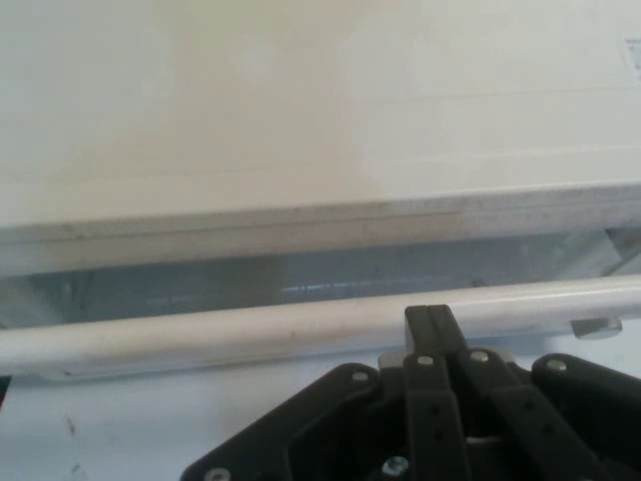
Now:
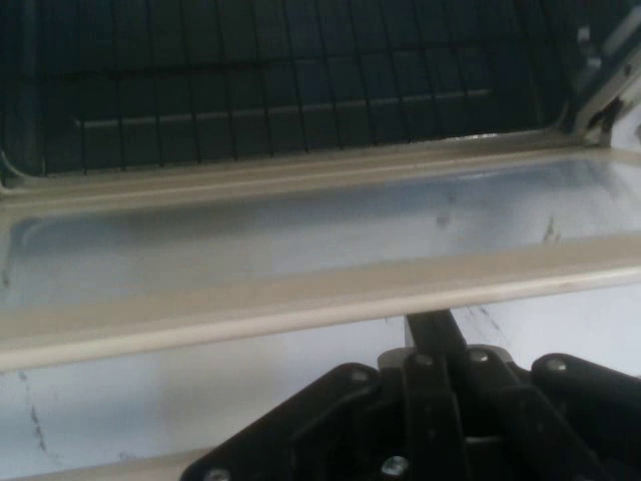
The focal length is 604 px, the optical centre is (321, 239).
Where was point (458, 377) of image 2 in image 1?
on the gripper
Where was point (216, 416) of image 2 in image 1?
out of view
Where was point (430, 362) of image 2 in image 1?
on the gripper
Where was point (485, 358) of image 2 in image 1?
on the gripper
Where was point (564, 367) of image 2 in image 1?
on the gripper
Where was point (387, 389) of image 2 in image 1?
on the gripper
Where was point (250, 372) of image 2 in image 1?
out of view
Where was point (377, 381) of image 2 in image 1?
on the gripper
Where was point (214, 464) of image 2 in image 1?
on the gripper
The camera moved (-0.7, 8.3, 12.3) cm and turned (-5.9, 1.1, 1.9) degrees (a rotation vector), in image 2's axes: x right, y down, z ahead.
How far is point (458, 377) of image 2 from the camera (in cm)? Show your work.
In image 1: it moves with the camera, so can't triangulate
Depth by eye: about 13.6 cm
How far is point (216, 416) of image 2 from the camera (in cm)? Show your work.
In image 1: out of view, so can't triangulate
Depth by eye: about 37.3 cm
